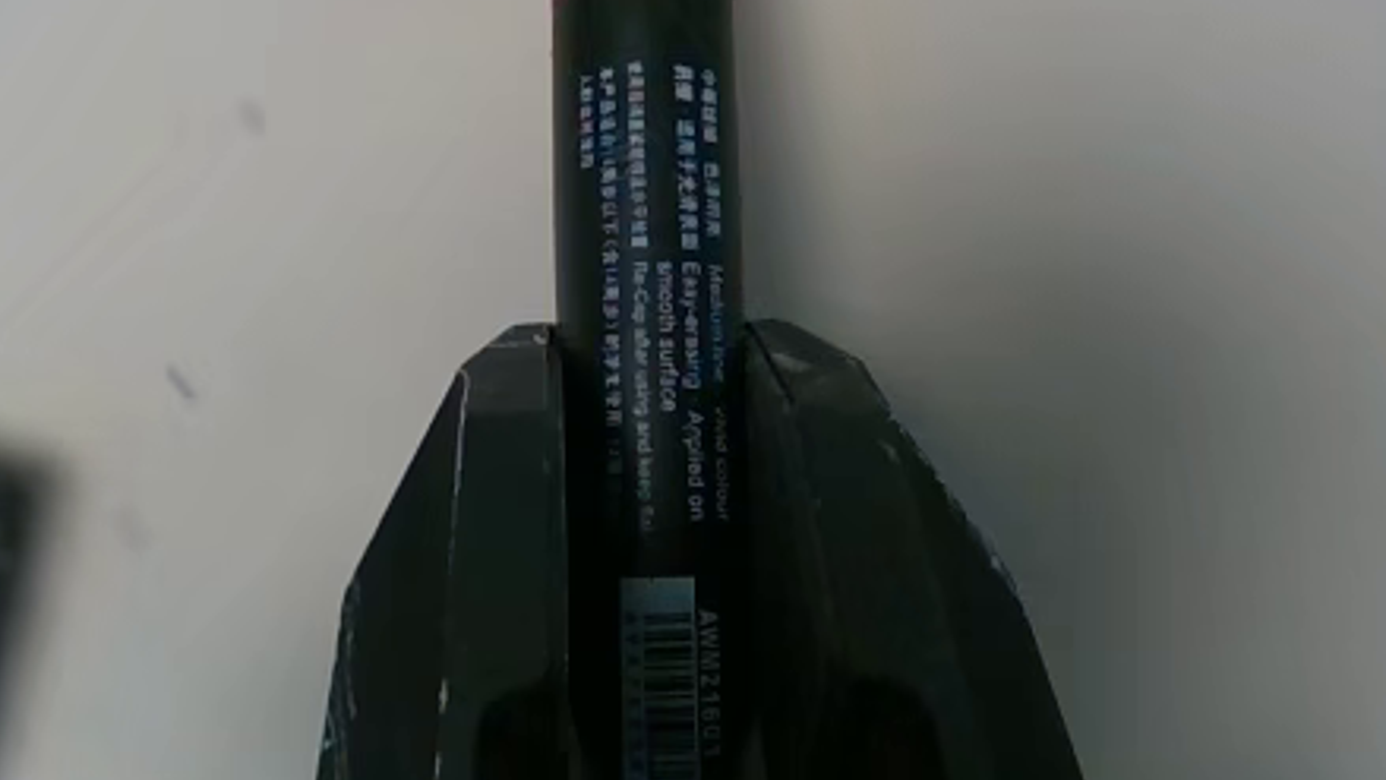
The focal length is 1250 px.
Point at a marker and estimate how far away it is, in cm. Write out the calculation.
Location: (648, 273)
Endpoints: (557, 292), (740, 289)
Size in pixels = sqrt((740 - 557)^2 + (292 - 289)^2) = 183 px
Real size ≈ 1.7 cm
Depth = focal length * real size / size in pixels = 1250 * 1.7 / 183 = 11.6 cm
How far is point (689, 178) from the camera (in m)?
0.115
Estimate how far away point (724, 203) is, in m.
0.117
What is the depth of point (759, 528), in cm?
10.5
